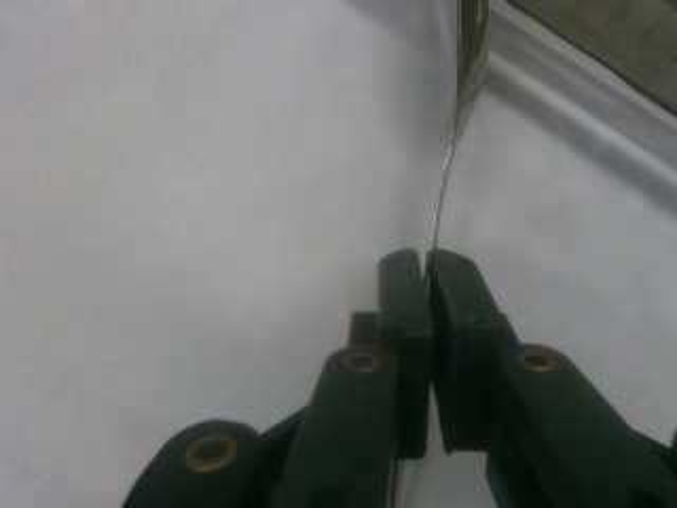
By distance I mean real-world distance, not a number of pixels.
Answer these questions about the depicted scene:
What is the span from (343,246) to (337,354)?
0.05 metres

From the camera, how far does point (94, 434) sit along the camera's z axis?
120 mm

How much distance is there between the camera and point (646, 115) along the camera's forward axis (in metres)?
0.12

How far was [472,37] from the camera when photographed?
123mm

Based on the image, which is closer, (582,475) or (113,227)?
(582,475)

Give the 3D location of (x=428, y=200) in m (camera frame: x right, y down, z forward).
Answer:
(0.024, -0.015, 0.122)

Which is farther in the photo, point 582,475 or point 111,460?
point 111,460

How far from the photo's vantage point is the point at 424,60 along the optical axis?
0.13 metres

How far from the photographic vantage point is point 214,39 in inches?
5.21

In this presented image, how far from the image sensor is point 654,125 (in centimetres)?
12.0

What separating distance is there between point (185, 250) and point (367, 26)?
3.15 inches

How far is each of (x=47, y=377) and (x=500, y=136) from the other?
0.440ft

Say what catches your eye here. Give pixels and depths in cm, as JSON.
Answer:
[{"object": "metal spoon", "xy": [445, 180], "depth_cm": 12.3}]

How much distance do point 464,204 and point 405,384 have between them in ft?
0.21

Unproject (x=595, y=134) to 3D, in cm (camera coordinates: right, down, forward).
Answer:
(7.1, -3.3, 12.1)

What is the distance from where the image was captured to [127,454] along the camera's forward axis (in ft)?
0.39

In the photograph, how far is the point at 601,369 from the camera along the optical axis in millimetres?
114
